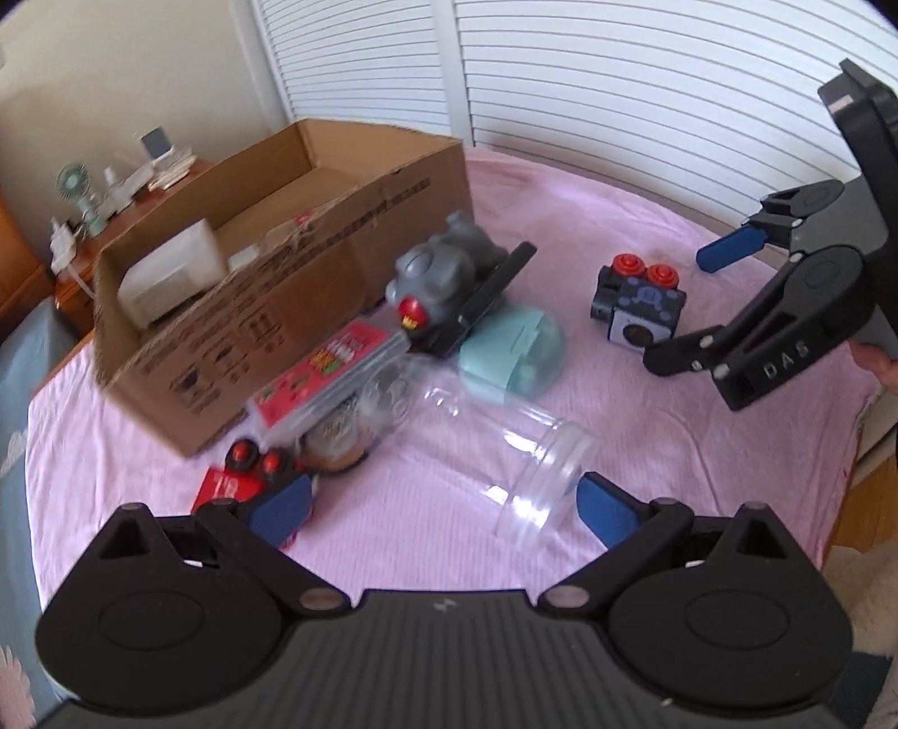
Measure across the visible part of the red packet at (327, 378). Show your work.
True size ≈ 8.6 cm
Edges: (261, 428), (398, 325)
Size in the image = √((398 - 261)² + (428 - 325)²) = 171 px
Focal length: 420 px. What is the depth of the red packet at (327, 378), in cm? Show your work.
Depth = focal length · true size / size in the image = 420 · 8.6 / 171 = 21.1 cm
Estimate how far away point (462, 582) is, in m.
0.155
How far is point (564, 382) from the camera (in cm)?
20.6
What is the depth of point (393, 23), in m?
0.558
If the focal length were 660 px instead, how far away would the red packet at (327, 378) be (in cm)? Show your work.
Depth = focal length · true size / size in the image = 660 · 8.6 / 171 = 33.2 cm
